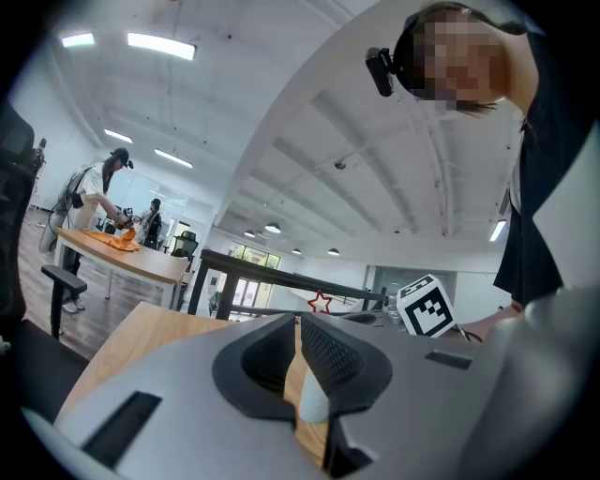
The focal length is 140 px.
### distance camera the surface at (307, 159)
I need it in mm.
3571 mm.

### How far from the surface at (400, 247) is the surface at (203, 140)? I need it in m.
8.511 m.

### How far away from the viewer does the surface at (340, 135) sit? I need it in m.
2.564 m.

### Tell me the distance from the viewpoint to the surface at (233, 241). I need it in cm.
732.6 cm.

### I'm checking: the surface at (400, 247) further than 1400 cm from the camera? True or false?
False.

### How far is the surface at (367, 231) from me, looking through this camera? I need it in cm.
678.5 cm.

